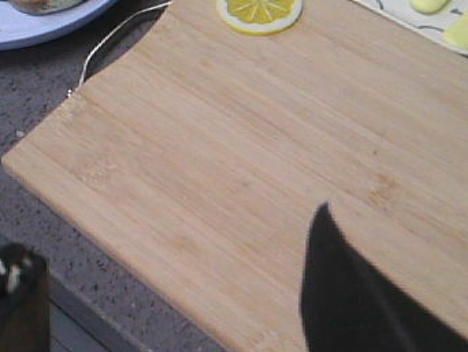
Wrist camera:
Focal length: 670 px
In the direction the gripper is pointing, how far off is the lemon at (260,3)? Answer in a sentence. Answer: That'd be 14.0 inches.
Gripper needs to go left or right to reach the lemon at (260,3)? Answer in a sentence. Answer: It's right for the lemon at (260,3).
